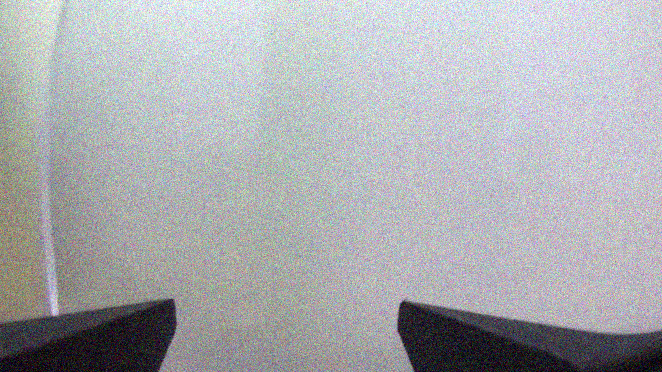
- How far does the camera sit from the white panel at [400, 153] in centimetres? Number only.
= 61.6
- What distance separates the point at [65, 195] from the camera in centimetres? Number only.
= 64.0
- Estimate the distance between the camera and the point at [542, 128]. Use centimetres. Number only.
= 60.8
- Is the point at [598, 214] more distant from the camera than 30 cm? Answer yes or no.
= yes
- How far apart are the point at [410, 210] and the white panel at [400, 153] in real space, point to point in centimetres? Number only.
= 9.5
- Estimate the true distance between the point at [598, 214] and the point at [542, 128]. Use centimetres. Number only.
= 21.1
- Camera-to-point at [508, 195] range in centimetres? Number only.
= 61.5
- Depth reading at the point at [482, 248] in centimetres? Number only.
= 62.0
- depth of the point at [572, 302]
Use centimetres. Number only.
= 62.0
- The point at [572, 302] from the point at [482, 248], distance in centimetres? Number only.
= 25.1
